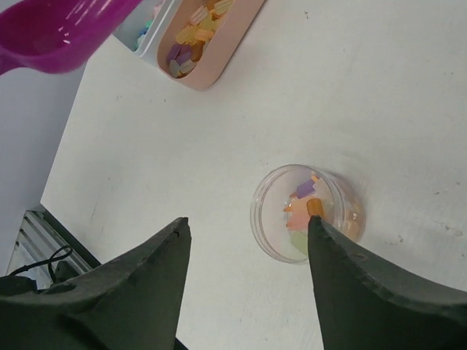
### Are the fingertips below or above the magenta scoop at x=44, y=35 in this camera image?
below

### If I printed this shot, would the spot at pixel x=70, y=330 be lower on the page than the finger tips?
yes

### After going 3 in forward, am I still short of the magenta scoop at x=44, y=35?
yes

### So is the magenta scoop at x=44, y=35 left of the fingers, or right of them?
left

